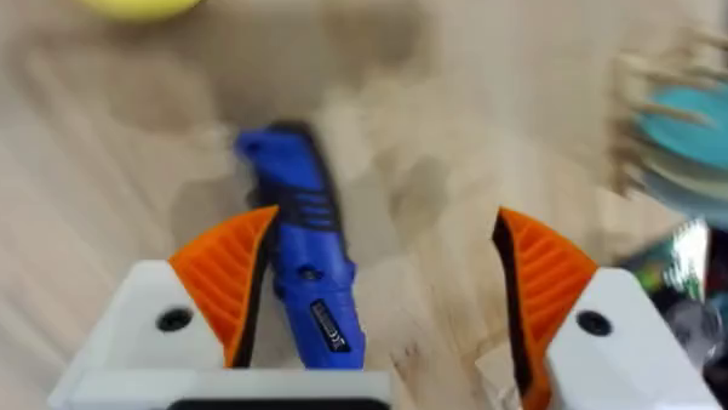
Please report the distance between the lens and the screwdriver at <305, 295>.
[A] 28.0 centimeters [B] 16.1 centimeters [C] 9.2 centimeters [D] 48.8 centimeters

[A] 28.0 centimeters

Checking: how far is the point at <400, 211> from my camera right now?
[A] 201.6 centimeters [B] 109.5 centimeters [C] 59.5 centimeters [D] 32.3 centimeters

[D] 32.3 centimeters

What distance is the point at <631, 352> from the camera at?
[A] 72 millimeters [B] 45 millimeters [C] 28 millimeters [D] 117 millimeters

[D] 117 millimeters

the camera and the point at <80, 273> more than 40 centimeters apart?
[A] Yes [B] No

[B] No

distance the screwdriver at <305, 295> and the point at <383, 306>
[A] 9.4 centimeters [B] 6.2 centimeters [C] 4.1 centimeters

[A] 9.4 centimeters

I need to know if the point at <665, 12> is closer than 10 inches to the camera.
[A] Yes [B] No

[B] No

